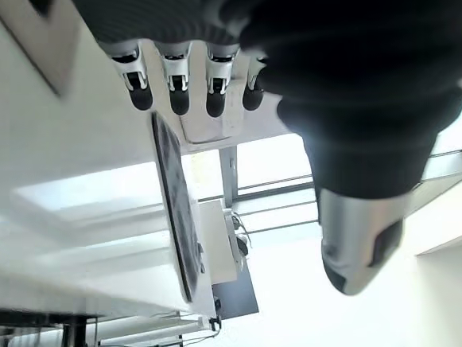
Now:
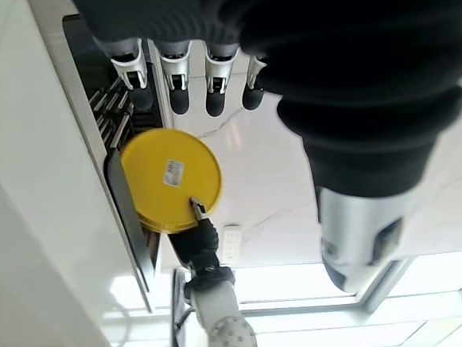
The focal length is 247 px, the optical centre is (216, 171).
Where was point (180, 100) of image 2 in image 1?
on the gripper
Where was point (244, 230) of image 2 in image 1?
hidden
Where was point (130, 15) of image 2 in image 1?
on the gripper
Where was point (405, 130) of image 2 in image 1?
on the gripper
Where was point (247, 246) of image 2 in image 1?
[256, 118]
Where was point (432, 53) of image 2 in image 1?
on the gripper
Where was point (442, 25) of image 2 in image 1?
on the gripper
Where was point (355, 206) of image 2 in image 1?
on the gripper
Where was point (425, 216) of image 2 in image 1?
out of view
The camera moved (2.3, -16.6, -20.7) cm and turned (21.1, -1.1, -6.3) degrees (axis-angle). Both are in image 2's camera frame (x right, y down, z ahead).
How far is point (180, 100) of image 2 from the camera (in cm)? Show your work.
In image 1: it moves with the camera, so can't triangulate
Depth ≈ 15.9 cm
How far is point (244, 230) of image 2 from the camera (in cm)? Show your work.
In image 1: hidden, so can't triangulate
Depth ≈ 96.8 cm
